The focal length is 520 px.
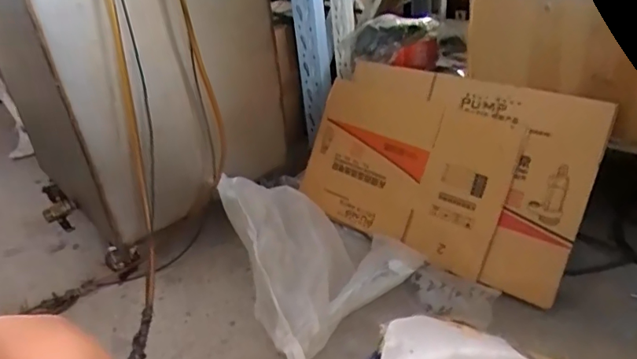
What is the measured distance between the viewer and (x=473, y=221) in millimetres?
1026

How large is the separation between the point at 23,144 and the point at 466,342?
68.02 inches

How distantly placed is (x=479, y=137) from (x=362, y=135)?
0.272 m

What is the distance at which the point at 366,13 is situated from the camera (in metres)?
1.371

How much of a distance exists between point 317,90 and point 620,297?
87.6cm

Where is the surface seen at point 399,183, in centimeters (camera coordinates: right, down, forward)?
(17.6, 0.9, 113.3)

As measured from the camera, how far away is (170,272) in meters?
1.162

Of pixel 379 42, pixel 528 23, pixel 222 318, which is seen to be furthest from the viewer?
pixel 379 42

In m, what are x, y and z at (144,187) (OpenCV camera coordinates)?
(-0.395, 0.019, 1.186)

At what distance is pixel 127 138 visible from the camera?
1064 millimetres

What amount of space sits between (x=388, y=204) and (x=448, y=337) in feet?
1.630

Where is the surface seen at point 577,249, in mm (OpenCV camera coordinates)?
(537, 144, 1083)

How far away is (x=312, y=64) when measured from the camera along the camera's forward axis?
137.5cm

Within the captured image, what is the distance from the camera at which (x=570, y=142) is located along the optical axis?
92.6cm

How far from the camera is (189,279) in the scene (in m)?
1.116

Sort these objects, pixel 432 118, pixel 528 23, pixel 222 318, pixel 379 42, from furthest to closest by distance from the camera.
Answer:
pixel 379 42
pixel 432 118
pixel 222 318
pixel 528 23

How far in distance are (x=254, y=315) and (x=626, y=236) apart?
78.9 cm

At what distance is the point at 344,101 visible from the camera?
3.958ft

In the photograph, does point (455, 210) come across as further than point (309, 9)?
No

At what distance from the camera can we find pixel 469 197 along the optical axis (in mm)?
1026

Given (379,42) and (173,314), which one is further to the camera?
(379,42)

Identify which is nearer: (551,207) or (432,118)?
(551,207)

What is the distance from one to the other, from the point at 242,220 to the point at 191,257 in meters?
0.149
